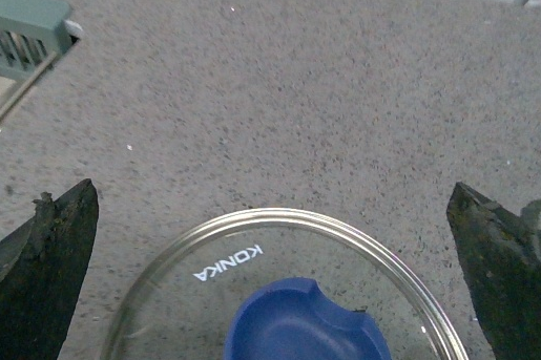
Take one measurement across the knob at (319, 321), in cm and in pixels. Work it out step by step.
True size ≈ 5.0 cm
Opposite edges: (232, 321), (374, 321)
Size in pixels = 374 - 232 = 142 px
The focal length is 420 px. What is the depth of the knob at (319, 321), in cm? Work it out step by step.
Distance from the camera = focal length × true size / size in pixels = 420 × 5.0 / 142 = 14.8 cm
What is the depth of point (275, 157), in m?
0.26
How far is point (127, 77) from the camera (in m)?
0.31
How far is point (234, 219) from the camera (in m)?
0.23
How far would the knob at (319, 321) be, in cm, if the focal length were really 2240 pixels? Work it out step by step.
Distance from the camera = focal length × true size / size in pixels = 2240 × 5.0 / 142 = 78.9 cm
